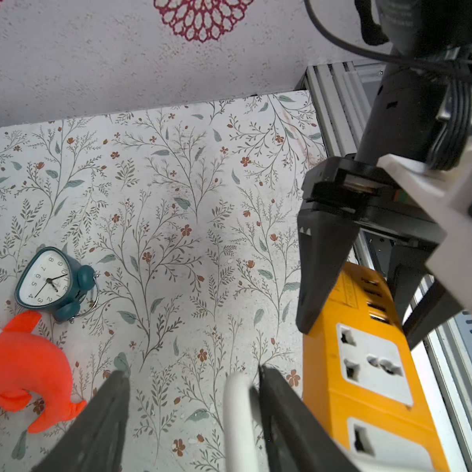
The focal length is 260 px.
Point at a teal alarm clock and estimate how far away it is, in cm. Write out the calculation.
Position in the image: (55, 284)
Edge pixels: (25, 269), (81, 300)
Apparent size = sqrt((81 - 25)**2 + (300 - 269)**2) = 64 px
Physical size ~ 9.3 cm
Depth = focal length * physical size / apparent size = 260 * 9.3 / 64 = 37.8 cm
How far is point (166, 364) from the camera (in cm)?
36.8
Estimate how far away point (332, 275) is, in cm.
15.9
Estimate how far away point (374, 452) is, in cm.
10.4
